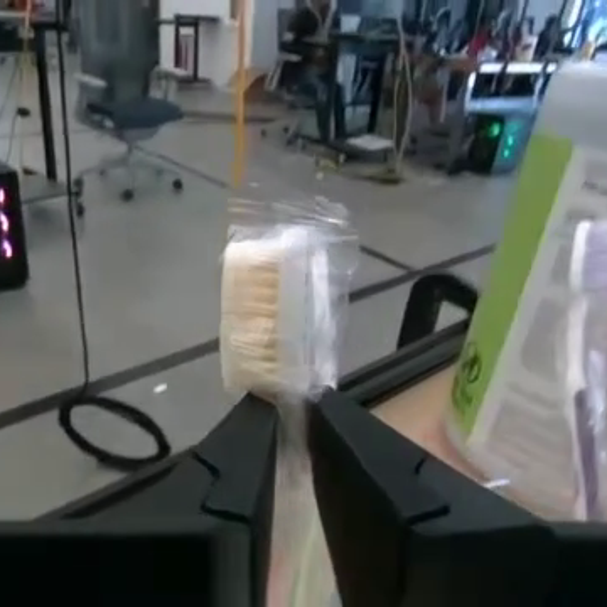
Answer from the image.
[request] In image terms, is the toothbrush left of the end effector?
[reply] no
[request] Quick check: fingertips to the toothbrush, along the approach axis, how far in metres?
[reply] 0.129
